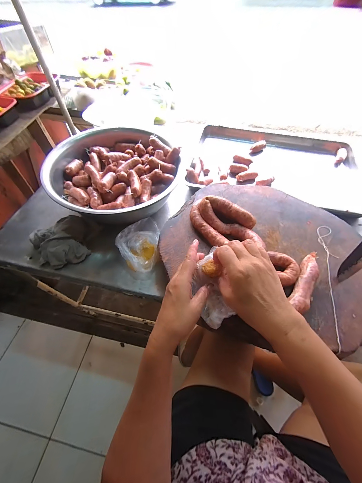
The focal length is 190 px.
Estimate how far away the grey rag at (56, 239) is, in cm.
49.6
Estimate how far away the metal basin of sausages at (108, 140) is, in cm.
55.5
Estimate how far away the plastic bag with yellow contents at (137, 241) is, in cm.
48.5
